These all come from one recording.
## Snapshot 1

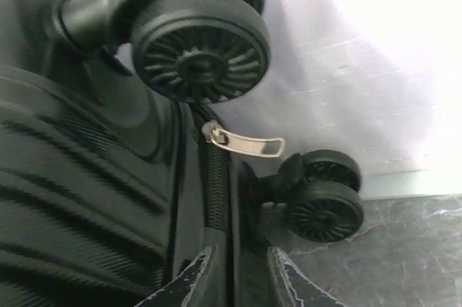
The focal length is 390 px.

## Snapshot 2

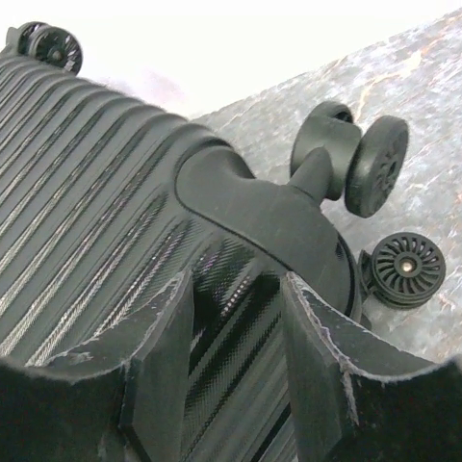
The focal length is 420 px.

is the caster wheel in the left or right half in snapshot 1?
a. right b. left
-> a.
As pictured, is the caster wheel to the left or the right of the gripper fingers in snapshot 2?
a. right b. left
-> b.
